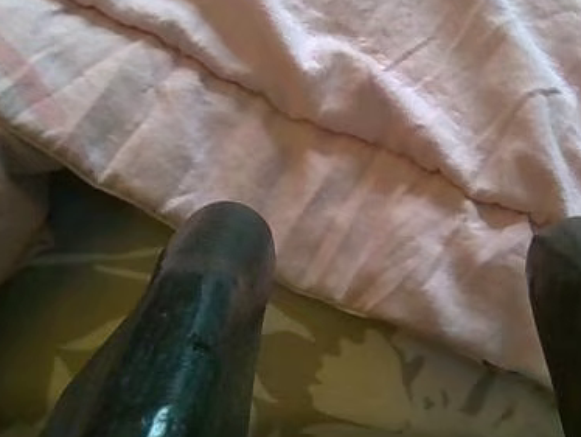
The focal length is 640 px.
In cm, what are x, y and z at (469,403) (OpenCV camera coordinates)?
(6.2, 6.4, 21.2)

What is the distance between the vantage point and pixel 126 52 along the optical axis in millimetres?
206

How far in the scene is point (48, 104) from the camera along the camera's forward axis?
7.53 inches

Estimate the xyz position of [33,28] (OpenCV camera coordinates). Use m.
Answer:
(-0.078, -0.058, 0.198)

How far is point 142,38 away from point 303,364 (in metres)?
0.124

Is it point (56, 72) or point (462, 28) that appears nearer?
point (56, 72)

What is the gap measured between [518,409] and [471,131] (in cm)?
9.7

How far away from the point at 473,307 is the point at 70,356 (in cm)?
14.4

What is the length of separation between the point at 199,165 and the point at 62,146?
0.041m

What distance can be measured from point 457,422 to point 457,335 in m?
0.039

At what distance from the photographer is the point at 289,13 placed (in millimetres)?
220

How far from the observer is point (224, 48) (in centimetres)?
21.3

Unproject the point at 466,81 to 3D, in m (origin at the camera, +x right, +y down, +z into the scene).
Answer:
(0.062, -0.048, 0.214)

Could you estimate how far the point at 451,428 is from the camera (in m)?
0.217

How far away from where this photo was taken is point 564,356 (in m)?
0.087

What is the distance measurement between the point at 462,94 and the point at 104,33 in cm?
12.0

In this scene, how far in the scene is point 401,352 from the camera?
21.3 cm

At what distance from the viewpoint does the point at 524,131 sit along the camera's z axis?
0.204 m

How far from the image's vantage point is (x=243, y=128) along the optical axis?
21.2cm

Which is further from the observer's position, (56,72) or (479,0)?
(479,0)
